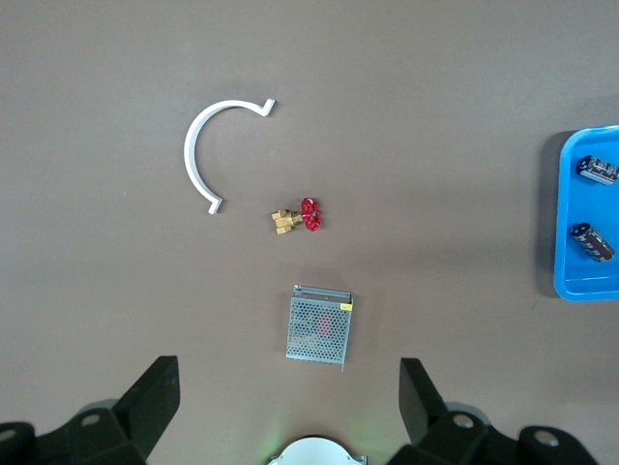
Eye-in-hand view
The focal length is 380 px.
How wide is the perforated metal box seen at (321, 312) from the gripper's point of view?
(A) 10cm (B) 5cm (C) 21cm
(A) 10cm
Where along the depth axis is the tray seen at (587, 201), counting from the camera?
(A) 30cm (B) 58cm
(B) 58cm
